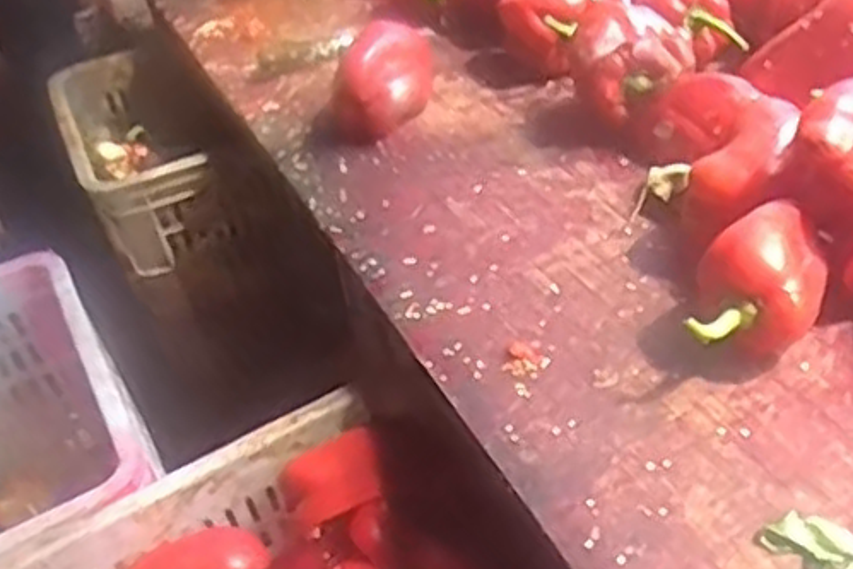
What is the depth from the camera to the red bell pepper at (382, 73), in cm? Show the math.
Opposite edges: (380, 19), (380, 139)
Real span across the line of sight ~ 10.7 cm
Span in pixels = 139 - 19 = 120 px
Focal length ~ 1050 px
Distance from the camera = focal length * real span / span in pixels = 1050 * 10.7 / 120 = 93.6 cm
